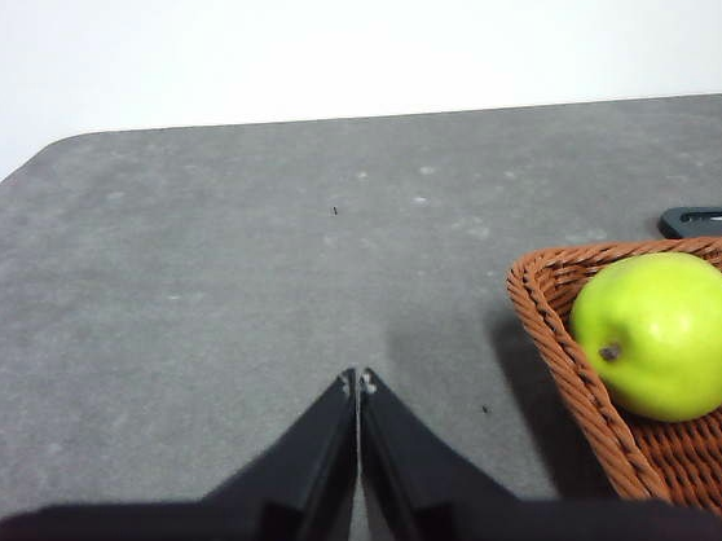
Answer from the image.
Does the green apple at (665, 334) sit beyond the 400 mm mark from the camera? no
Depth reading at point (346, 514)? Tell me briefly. The camera's distance to point (346, 514) comes out to 113 mm.
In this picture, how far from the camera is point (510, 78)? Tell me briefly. The range from the camera to point (510, 78) is 727 mm.
